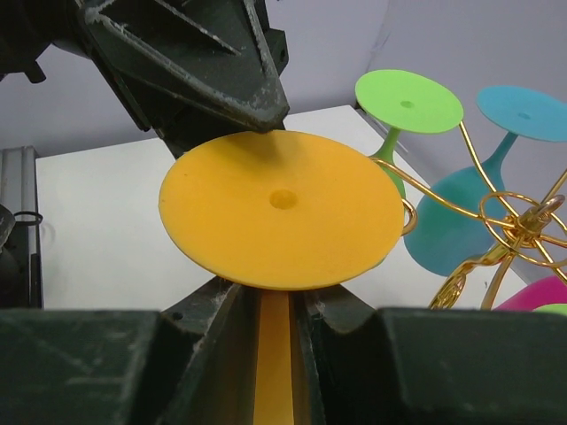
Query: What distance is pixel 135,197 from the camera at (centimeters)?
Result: 59.9cm
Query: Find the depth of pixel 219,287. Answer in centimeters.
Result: 9.5cm
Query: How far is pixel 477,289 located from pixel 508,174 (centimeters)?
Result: 20.9cm
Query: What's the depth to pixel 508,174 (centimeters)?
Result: 60.0cm
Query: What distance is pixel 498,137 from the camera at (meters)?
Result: 0.601m
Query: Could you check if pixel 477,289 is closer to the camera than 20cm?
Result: no
